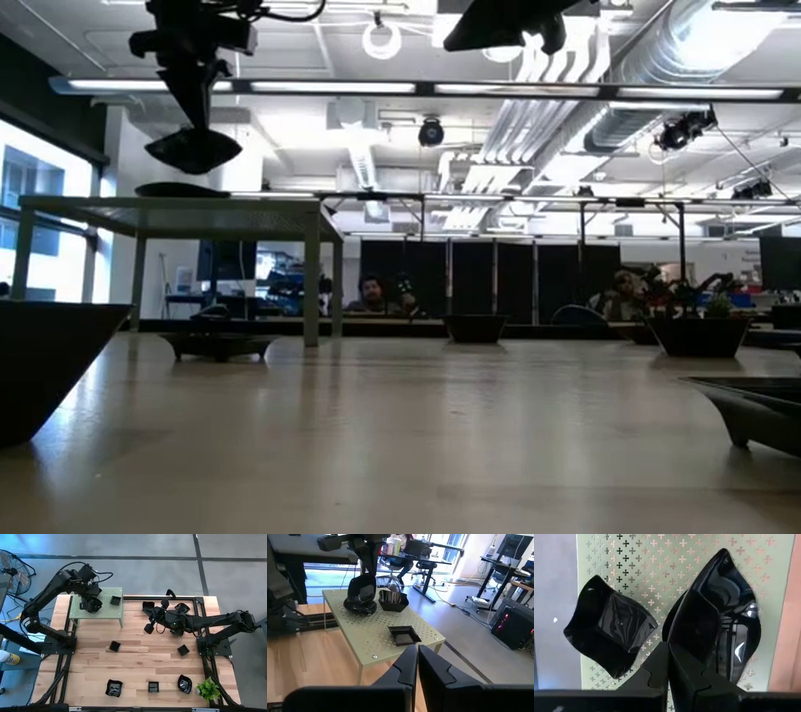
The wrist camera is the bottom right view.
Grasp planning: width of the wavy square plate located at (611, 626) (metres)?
0.083 metres or so.
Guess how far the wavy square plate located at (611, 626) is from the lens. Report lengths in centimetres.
Estimated at 20.9 centimetres.
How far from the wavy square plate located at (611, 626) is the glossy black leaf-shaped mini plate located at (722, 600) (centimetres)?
About 11.7 centimetres.
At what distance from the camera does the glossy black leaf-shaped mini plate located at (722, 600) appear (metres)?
It's roughly 0.162 metres from the lens.
